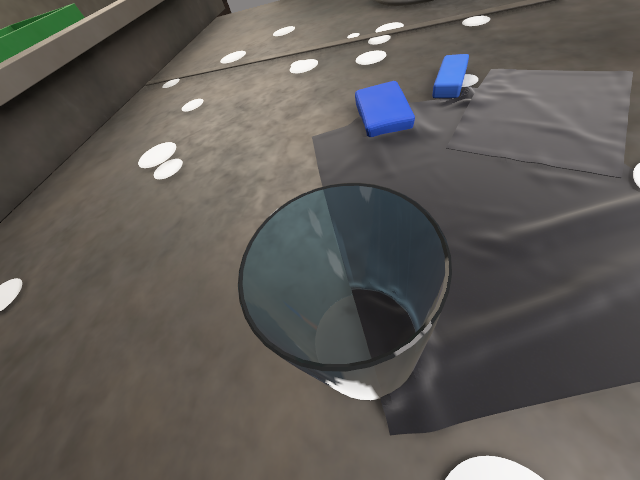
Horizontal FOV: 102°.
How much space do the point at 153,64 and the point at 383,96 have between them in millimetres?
1055

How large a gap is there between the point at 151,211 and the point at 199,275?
0.741 feet

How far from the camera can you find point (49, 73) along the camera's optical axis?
67.9cm

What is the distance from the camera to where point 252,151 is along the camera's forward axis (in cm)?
56.7

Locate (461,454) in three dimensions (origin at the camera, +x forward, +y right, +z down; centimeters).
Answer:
(22.1, 12.0, 18.2)

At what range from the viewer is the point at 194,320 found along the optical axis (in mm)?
354

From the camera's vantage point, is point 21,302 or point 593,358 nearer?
point 593,358

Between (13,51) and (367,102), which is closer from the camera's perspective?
(367,102)

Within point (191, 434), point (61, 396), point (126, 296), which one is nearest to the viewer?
point (191, 434)

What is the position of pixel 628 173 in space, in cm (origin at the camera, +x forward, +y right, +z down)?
(33.7, 40.0, -8.6)

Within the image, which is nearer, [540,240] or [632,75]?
[540,240]

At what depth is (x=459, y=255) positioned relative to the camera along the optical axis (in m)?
0.323

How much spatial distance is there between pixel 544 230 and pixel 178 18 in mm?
1608

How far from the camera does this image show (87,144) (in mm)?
794

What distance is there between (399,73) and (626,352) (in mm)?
641

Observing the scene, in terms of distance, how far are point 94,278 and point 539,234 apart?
66.3 cm

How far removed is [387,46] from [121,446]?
97.5 centimetres

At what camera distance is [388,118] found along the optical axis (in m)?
0.464

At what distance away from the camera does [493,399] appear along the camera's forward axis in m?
0.236

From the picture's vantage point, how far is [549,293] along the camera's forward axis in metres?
0.273

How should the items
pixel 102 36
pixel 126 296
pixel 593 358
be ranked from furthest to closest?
pixel 102 36 → pixel 126 296 → pixel 593 358

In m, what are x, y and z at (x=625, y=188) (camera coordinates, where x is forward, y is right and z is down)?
(0.327, 0.383, -0.065)

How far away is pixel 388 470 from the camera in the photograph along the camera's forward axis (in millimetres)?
225
